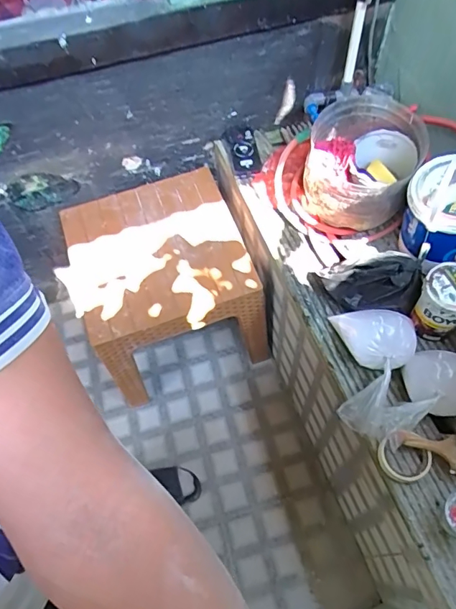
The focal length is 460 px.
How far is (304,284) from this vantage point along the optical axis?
1.095 metres

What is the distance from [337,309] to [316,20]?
2.087ft

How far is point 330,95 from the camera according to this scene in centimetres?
115.3

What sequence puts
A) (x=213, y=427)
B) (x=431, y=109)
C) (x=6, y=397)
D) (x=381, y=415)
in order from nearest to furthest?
(x=6, y=397), (x=381, y=415), (x=431, y=109), (x=213, y=427)

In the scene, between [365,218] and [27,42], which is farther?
[365,218]

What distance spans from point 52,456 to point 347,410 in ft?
2.496

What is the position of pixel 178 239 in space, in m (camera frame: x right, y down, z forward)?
(-0.134, -0.175, 1.251)

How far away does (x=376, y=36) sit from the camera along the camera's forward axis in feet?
3.700

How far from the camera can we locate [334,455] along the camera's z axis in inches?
47.84

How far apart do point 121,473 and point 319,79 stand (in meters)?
1.204

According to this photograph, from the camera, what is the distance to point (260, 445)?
1.467 metres

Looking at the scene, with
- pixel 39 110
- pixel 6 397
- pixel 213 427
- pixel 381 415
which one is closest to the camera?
pixel 6 397

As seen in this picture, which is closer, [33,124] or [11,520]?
[11,520]

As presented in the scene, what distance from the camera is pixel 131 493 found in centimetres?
25.1

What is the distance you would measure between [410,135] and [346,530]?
105.8cm

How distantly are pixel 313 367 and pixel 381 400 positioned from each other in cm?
24.1

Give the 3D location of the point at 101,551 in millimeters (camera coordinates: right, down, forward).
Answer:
(-67, 131, 244)

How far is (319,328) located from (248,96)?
63.9 centimetres

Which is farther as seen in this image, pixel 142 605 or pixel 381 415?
pixel 381 415

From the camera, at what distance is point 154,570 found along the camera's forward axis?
24.5 centimetres

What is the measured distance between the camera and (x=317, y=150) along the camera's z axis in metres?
1.049

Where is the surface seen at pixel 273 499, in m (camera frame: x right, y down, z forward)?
(0.141, 0.596, 1.397)

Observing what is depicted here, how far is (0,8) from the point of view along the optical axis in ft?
3.197
